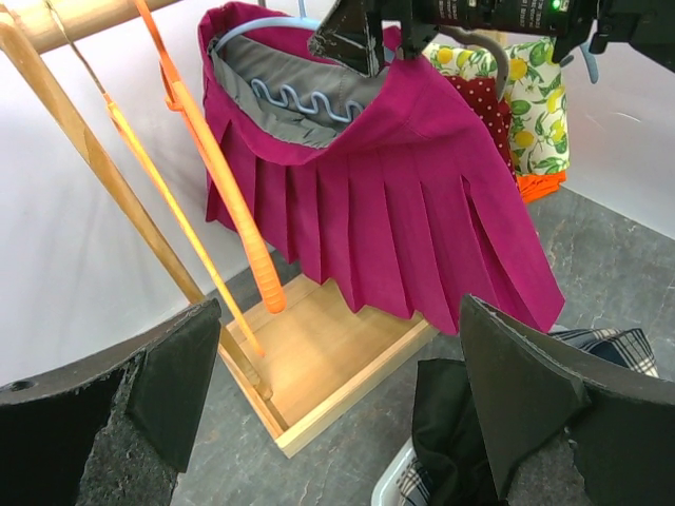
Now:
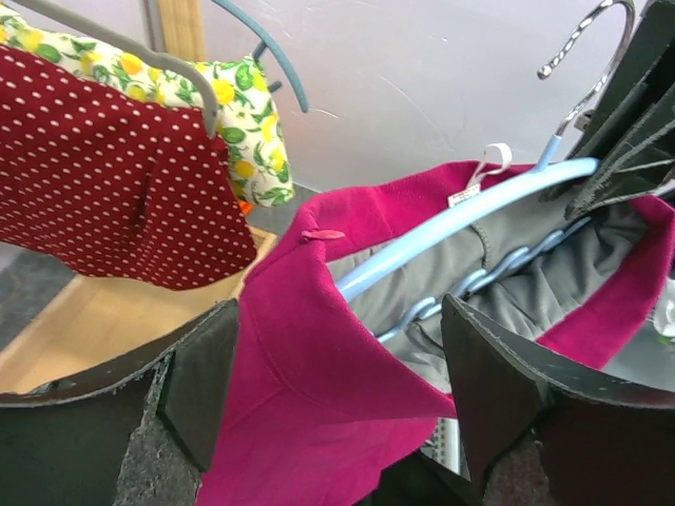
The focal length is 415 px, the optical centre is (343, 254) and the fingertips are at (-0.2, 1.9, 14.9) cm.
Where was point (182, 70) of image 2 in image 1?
[486, 43]
